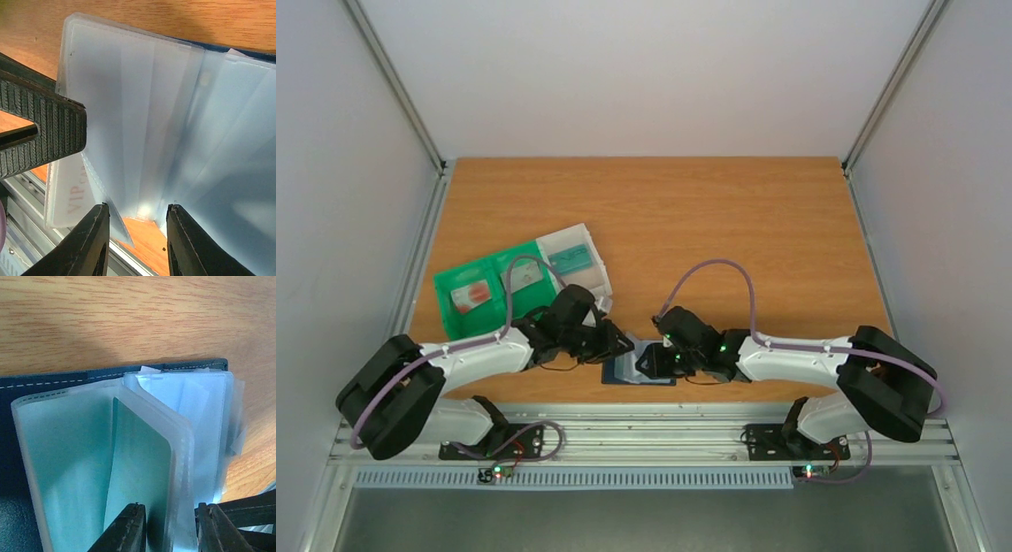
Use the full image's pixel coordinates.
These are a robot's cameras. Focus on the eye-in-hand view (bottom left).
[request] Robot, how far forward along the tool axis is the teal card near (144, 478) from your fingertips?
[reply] Something like 0.7 centimetres.
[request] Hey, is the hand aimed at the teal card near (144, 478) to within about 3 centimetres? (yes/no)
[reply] Yes.
